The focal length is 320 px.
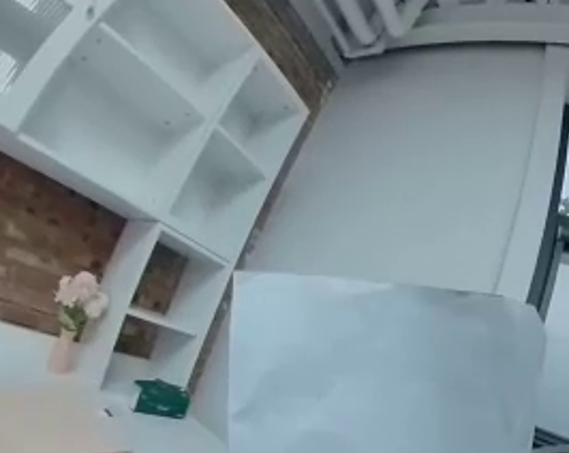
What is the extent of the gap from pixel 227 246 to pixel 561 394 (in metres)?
1.325

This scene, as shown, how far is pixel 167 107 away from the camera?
3.305 feet

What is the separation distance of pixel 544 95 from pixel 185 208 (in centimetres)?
148.7

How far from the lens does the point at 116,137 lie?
1018 millimetres

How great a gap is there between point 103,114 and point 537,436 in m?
1.800

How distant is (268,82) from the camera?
47.22 inches

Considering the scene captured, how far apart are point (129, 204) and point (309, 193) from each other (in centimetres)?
86.5

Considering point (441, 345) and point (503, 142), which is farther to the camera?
point (503, 142)

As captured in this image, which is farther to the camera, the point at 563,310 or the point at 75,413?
the point at 563,310

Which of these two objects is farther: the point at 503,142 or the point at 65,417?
the point at 503,142

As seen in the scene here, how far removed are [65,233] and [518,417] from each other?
1187mm

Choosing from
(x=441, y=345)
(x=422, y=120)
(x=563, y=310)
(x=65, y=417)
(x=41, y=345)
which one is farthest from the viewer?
(x=422, y=120)

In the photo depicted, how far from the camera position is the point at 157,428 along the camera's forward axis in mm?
697

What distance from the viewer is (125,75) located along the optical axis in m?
0.911

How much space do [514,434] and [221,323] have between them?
4.661ft

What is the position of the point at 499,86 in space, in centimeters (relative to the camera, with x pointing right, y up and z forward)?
(90.4, 68.5, 130.6)

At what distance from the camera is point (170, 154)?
1028 mm

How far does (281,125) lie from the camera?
1319mm

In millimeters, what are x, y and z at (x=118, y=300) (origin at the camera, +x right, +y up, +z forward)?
(-465, -180, 855)

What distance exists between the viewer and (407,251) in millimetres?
1117

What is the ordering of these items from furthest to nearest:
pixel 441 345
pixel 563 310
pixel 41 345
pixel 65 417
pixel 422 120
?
pixel 422 120, pixel 563 310, pixel 41 345, pixel 65 417, pixel 441 345

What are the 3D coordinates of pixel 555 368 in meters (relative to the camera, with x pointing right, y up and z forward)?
(1.000, -0.449, 0.867)

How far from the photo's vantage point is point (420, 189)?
1227 mm
